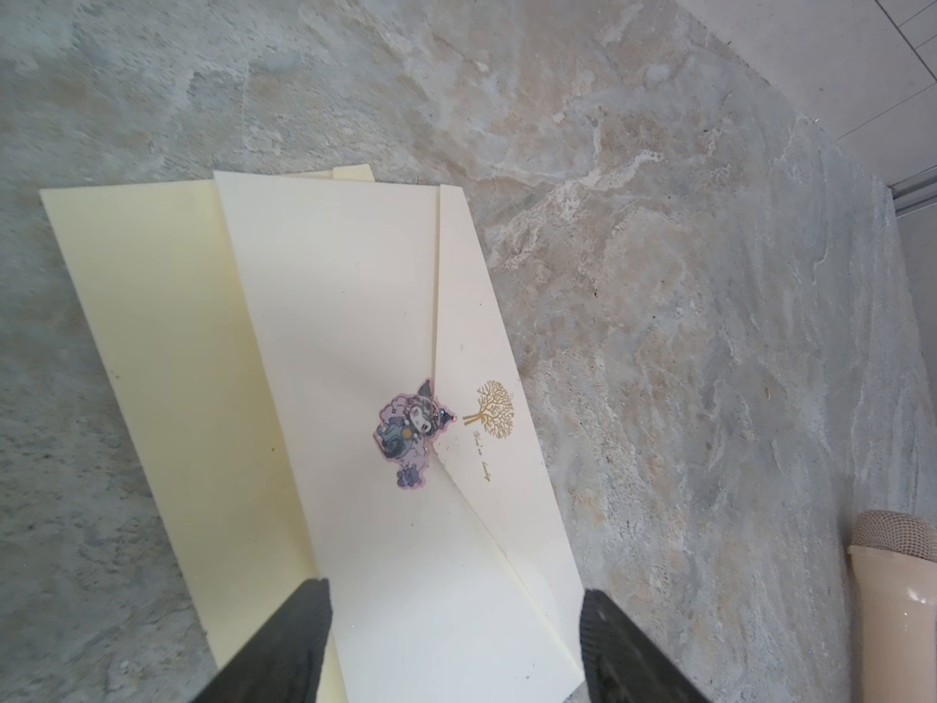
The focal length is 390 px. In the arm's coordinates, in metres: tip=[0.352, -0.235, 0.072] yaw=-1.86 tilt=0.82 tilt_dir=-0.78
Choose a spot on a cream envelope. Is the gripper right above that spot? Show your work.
Cream envelope: pixel (447, 560)
Spot straight below the gripper: (380, 560)
Gap right in the picture ≈ 0.028 m
Gap up in the picture ≈ -0.003 m
Picture right, in the arm's axes = (cos(yaw), sin(yaw)) = (cos(-1.86), sin(-1.86)) = (-0.285, -0.958)
Picture up, in the arm's axes = (-sin(yaw), cos(yaw)) = (0.958, -0.285)
Move = gap right × picture right + gap up × picture up = 0.028 × (-0.285, -0.958) + (-0.003) × (0.958, -0.285) = (-0.011, -0.026) m
Goal = tip + move = (0.352, -0.235) + (-0.011, -0.026) = (0.341, -0.261) m
Distance to move = √((-0.011)² + (-0.026)²) = 0.028 m
Lined up (within 0.02 m)? 0.028 ≥ 0.02, so no
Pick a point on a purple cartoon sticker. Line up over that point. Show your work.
Purple cartoon sticker: pixel (411, 418)
Spot straight below the gripper: (380, 560)
Gap right in the picture ≈ 0.013 m
Gap up in the picture ≈ 0.049 m
Picture right, in the arm's axes = (cos(yaw), sin(yaw)) = (cos(-1.86), sin(-1.86)) = (-0.285, -0.958)
Picture up, in the arm's axes = (-sin(yaw), cos(yaw)) = (0.958, -0.285)
Move = gap right × picture right + gap up × picture up = 0.013 × (-0.285, -0.958) + 0.049 × (0.958, -0.285) = (0.043, -0.026) m
Goal = tip + move = (0.352, -0.235) + (0.043, -0.026) = (0.395, -0.261) m
Distance to move = √(0.043² + (-0.026)²) = 0.050 m
Already lined up (within 0.02 m)? 0.050 ≥ 0.02, so no
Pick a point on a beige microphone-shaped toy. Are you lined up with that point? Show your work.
Beige microphone-shaped toy: pixel (900, 569)
Spot straight below the gripper: (380, 560)
Gap right in the picture ≈ 0.362 m
Gap up in the picture ≈ -0.033 m
Picture right, in the arm's axes = (cos(yaw), sin(yaw)) = (cos(-1.86), sin(-1.86)) = (-0.285, -0.958)
Picture up, in the arm's axes = (-sin(yaw), cos(yaw)) = (0.958, -0.285)
Move = gap right × picture right + gap up × picture up = 0.362 × (-0.285, -0.958) + (-0.033) × (0.958, -0.285) = (-0.135, -0.337) m
Goal = tip + move = (0.352, -0.235) + (-0.135, -0.337) = (0.217, -0.572) m
Distance to move = √((-0.135)² + (-0.337)²) = 0.363 m
Lined up (within 0.02 m)? 0.363 ≥ 0.02, so no
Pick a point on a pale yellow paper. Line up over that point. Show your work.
Pale yellow paper: pixel (142, 238)
Spot straight below the gripper: (380, 560)
Gap right in the picture ≈ -0.084 m
Gap up in the picture ≈ 0.101 m
Picture right, in the arm's axes = (cos(yaw), sin(yaw)) = (cos(-1.86), sin(-1.86)) = (-0.285, -0.958)
Picture up, in the arm's axes = (-sin(yaw), cos(yaw)) = (0.958, -0.285)
Move = gap right × picture right + gap up × picture up = -0.084 × (-0.285, -0.958) + 0.101 × (0.958, -0.285) = (0.121, 0.052) m
Goal = tip + move = (0.352, -0.235) + (0.121, 0.052) = (0.473, -0.183) m
Distance to move = √(0.121² + 0.052²) = 0.132 m
Already lined up (within 0.02 m)? 0.132 ≥ 0.02, so no
